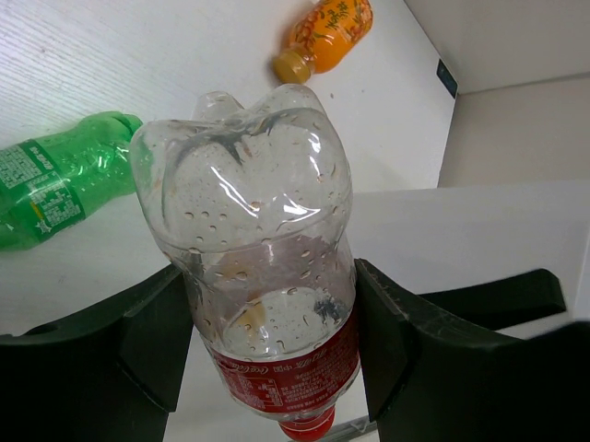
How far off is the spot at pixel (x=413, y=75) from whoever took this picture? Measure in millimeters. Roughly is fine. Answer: 627mm
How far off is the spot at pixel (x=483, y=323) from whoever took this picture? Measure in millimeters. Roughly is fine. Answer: 208mm
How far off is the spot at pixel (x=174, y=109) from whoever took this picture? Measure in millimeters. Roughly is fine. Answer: 326mm
